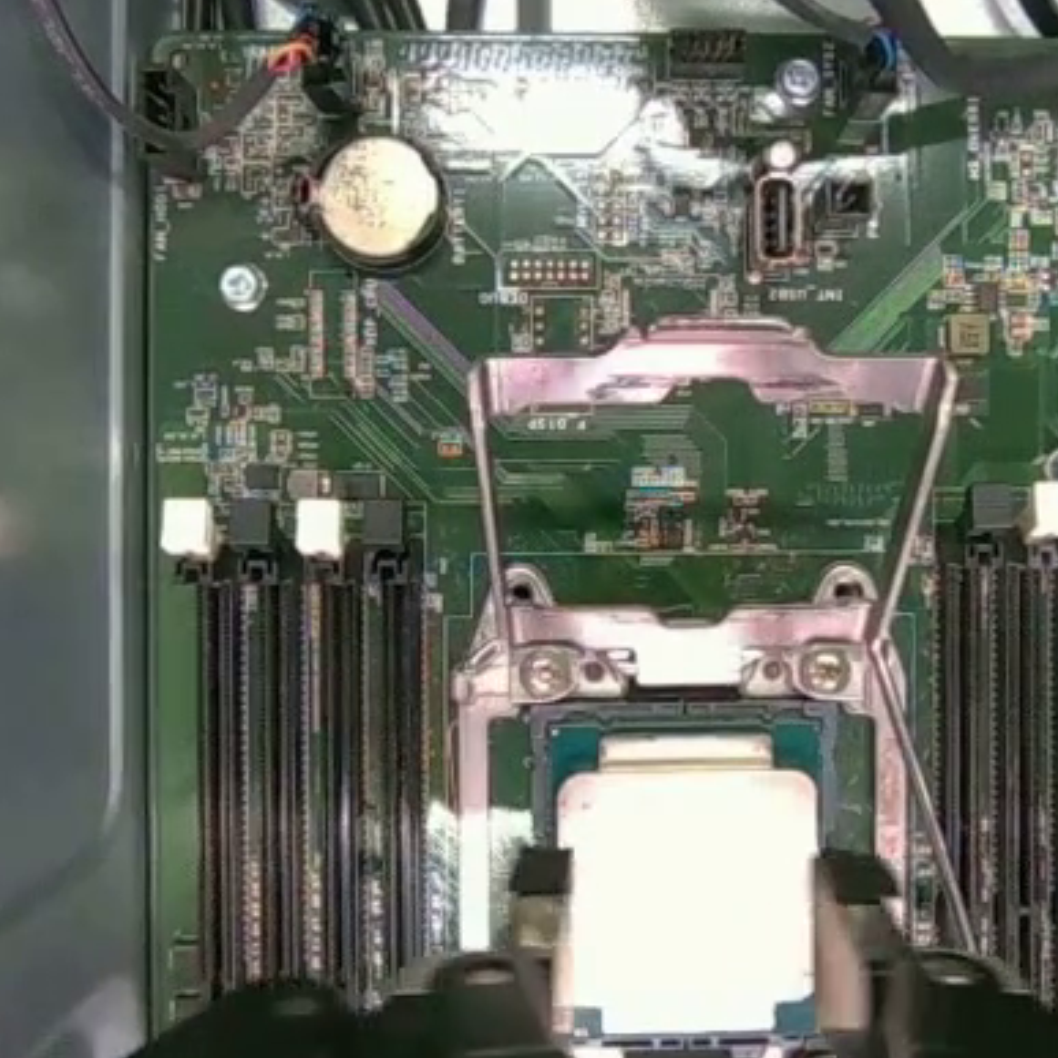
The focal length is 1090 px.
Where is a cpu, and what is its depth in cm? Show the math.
Location: (684, 862)
Endpoints: (687, 736), (687, 1034)
Span in the image = 1034 − 736 = 298 px
True span ≈ 4.9 cm
Depth = focal length × true span ÷ span in the image = 1090 × 4.9 ÷ 298 = 17.9 cm
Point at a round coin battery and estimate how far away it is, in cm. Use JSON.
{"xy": [381, 195], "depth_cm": 17.9}
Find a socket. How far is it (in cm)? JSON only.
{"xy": [668, 665], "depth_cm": 18.1}
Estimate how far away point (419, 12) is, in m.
0.199
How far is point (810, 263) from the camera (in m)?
0.187
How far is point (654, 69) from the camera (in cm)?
18.7
